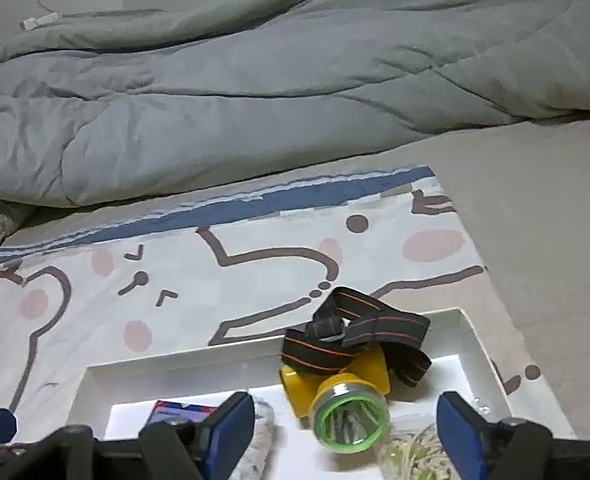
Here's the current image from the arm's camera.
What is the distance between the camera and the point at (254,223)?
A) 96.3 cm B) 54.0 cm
B

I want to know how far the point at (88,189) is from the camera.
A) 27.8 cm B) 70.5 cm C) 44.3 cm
B

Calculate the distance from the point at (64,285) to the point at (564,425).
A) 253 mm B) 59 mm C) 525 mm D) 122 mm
C

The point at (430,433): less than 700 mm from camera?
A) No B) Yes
B

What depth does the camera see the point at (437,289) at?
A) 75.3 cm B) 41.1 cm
B

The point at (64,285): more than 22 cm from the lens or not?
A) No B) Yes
B

